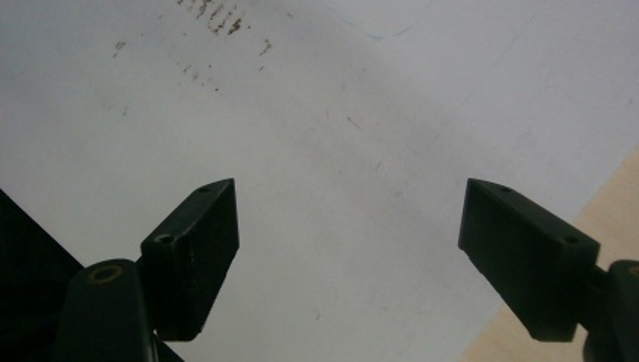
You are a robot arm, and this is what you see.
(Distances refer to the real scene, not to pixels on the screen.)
<question>Give an estimate of the distance between the point at (x=308, y=97) and the point at (x=85, y=68). No need to be exact.</question>
<answer>20 centimeters</answer>
<question>Give an estimate of the distance between the point at (x=638, y=208) and the point at (x=449, y=213). No need to be exact.</question>
<answer>14 centimeters</answer>
<question>Give an estimate of the distance between the point at (x=549, y=326) and the point at (x=632, y=141). No need to be exact.</question>
<answer>26 centimeters</answer>
<question>Range to the point at (x=638, y=208)? No need to be exact.</question>
<answer>25 centimeters</answer>
<question>Where along the depth axis is the point at (x=449, y=213), counting from the camera? No need to be exact.</question>
<answer>25 centimeters</answer>
<question>Tell me how far into the scene the point at (x=308, y=97) sits, measured from the camera. No need to be exact.</question>
<answer>27 centimeters</answer>
<question>Between the point at (x=549, y=326) and the point at (x=632, y=141), which is further from where the shot was taken?</question>
<answer>the point at (x=632, y=141)</answer>
<question>depth from camera for the point at (x=85, y=68)
No need to be exact.</question>
<answer>28 centimeters</answer>
